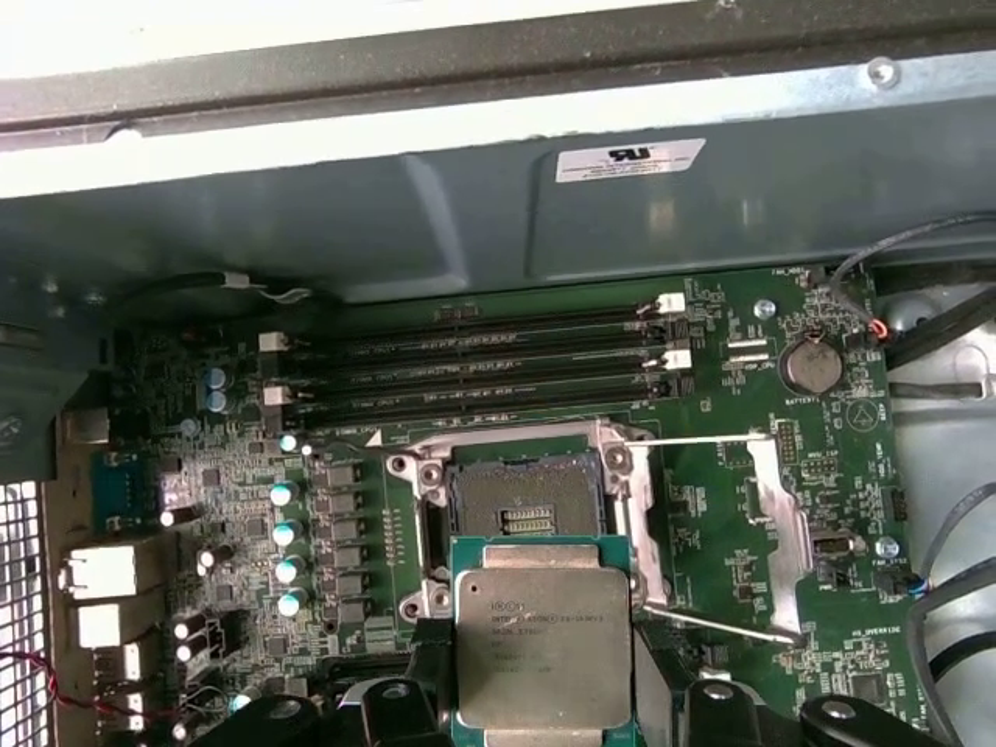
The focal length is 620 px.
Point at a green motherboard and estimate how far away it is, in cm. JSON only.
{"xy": [313, 400], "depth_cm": 23.8}
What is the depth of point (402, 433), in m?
0.239
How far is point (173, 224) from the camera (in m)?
0.151
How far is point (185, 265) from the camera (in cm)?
18.4
